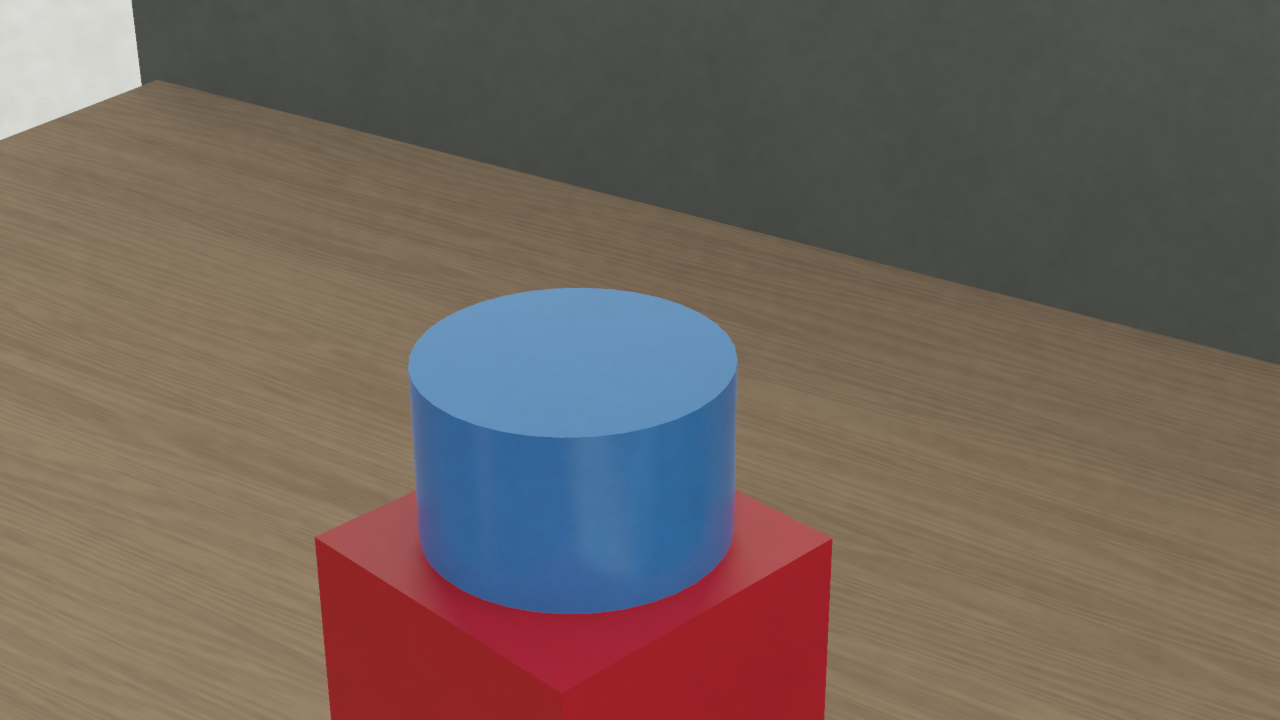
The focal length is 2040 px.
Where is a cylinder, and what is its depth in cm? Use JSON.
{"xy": [574, 448], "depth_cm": 23.6}
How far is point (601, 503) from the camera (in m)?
0.240
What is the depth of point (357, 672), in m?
0.266
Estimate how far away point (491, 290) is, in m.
0.795
